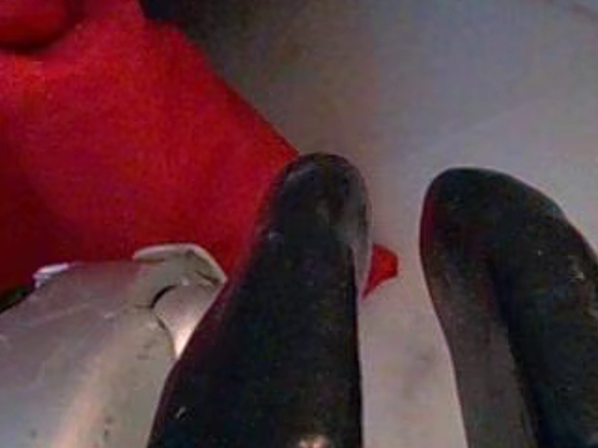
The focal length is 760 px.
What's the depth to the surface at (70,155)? 22.4 cm
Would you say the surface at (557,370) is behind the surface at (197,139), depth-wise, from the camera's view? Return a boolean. false
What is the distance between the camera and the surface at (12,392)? 16.0 cm
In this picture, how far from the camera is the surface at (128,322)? 18.9 cm
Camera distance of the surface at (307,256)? 7.4 cm
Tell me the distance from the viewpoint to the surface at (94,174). 23.2 cm
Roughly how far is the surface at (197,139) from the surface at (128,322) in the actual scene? 9.4 cm
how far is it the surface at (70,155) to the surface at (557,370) 18.7 cm
